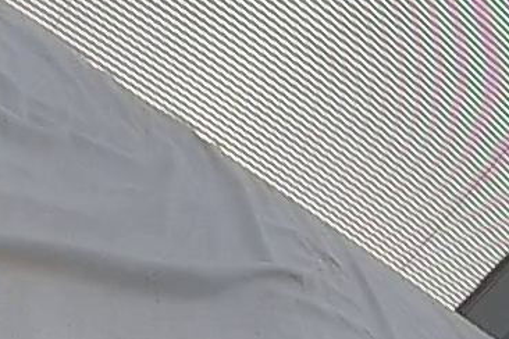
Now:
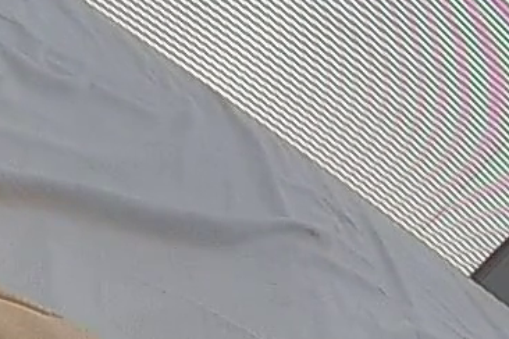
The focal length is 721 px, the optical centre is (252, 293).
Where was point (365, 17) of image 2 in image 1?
[347, 51]
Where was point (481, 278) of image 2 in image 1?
[470, 309]
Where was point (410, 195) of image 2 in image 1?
[399, 224]
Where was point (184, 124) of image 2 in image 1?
[168, 166]
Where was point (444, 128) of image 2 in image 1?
[429, 158]
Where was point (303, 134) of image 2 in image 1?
[289, 168]
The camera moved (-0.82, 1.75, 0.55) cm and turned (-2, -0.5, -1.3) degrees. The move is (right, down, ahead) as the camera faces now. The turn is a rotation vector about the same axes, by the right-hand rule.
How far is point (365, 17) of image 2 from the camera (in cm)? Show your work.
Same point in image 1: (347, 51)
Lens distortion: too large to triangulate
Depth ~ 122.1 cm
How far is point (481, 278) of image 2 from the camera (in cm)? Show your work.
Same point in image 1: (470, 309)
Lens distortion: too large to triangulate
Depth ~ 154.8 cm
